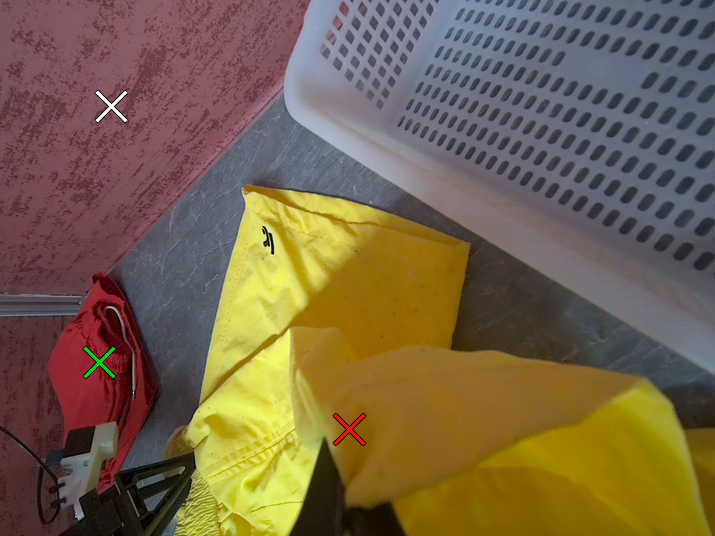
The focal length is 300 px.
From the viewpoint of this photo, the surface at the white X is 34.7 cm away.
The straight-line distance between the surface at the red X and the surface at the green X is 63.6 cm.
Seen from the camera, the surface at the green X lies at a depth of 51.2 cm.
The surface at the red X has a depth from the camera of 8.4 cm.
